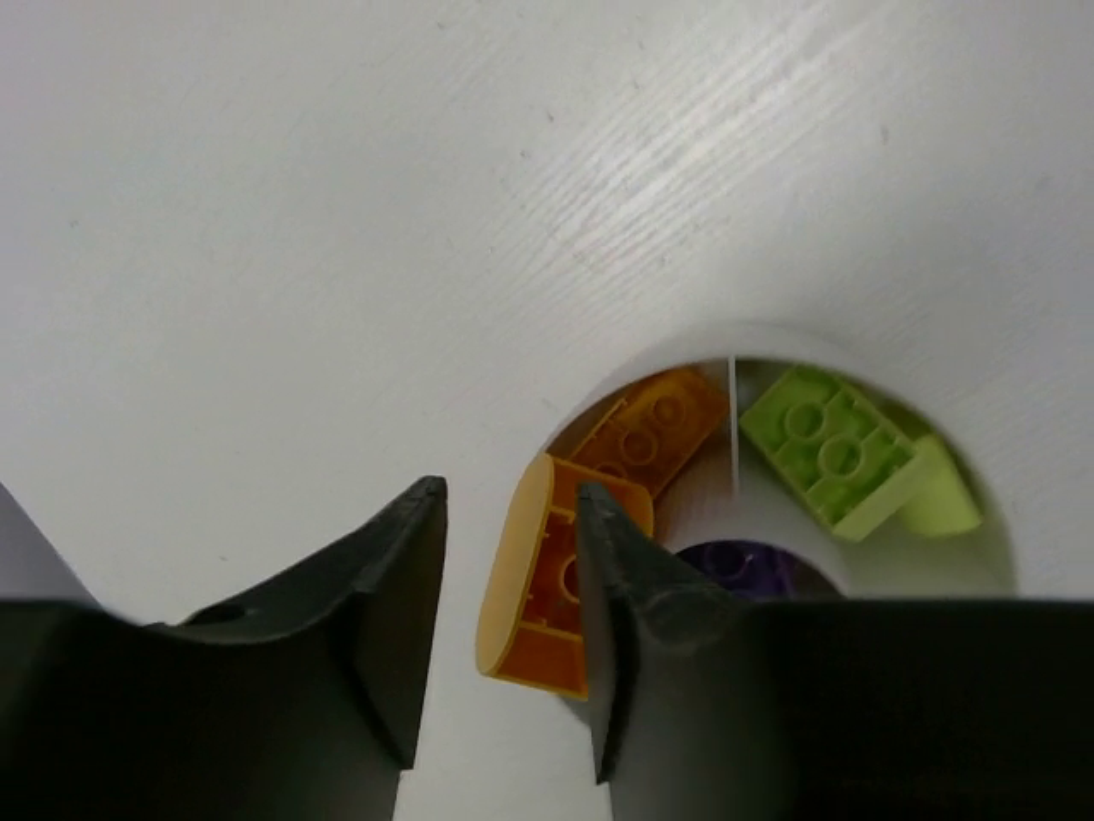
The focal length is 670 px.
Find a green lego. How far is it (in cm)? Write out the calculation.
Pixel: (848, 462)
Edges: (770, 386), (895, 511)
Size in pixels = √((895 − 770)² + (511 − 386)²) = 177 px
True size ≈ 5.0 cm
Depth = focal length × true size ÷ size in pixels = 670 × 5.0 ÷ 177 = 18.9 cm
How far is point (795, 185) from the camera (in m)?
0.253
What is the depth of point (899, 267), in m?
0.251
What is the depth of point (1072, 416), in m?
0.248
